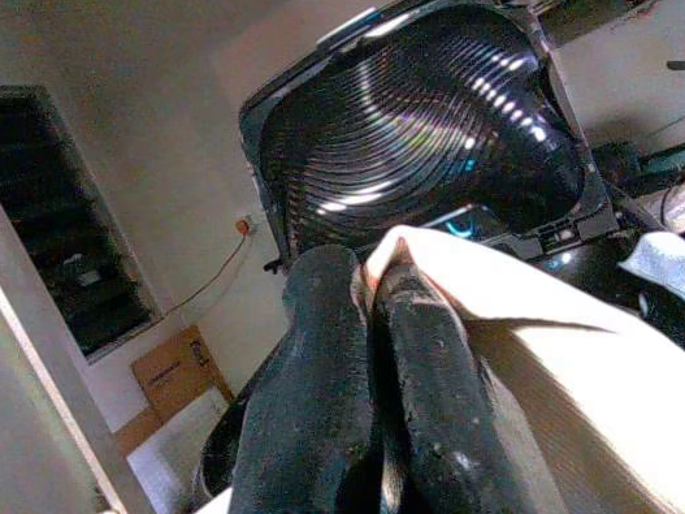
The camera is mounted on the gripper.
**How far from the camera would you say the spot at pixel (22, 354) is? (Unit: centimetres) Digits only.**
67.1

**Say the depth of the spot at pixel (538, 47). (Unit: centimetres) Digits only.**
70.8

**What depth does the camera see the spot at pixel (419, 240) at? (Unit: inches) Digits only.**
3.5

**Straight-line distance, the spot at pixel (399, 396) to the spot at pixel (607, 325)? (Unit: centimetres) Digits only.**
4.7

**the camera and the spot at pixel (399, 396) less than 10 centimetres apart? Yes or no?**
Yes.

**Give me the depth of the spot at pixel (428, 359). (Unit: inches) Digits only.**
2.5

